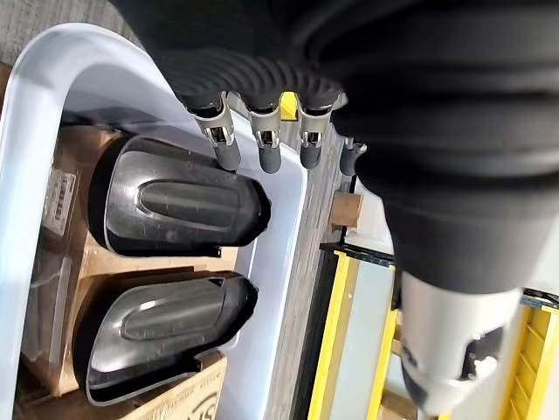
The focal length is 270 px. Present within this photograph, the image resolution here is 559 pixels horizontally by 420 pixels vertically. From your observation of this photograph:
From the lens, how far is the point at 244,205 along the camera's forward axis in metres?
0.43

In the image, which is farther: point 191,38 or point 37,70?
point 37,70

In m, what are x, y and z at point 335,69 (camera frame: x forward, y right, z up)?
(0.058, 0.011, 0.033)

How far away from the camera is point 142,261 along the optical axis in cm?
33.2

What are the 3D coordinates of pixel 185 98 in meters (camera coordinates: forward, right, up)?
(0.108, -0.039, 0.050)

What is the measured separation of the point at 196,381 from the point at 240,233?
0.22m

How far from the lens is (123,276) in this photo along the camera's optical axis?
0.31 meters

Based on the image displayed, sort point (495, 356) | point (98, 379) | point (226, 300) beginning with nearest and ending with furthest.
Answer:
point (495, 356)
point (98, 379)
point (226, 300)

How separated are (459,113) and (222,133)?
0.13 metres

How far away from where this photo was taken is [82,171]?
0.896 ft

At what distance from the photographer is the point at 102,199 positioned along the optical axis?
26.5cm

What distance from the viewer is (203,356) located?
420 millimetres

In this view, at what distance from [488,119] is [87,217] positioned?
0.32 meters

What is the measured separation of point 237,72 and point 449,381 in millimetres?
101

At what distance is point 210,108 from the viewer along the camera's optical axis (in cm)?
12.2

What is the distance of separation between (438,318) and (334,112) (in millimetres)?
55

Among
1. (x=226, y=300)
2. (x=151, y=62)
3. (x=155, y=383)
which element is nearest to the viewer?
(x=151, y=62)

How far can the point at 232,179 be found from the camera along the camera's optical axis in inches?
15.91

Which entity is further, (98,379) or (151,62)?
(98,379)

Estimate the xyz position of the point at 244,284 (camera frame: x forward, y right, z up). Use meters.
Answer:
(0.470, -0.070, -0.102)

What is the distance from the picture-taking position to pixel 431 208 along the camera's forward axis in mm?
53

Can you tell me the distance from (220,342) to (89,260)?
0.24 m

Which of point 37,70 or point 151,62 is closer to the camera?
point 37,70
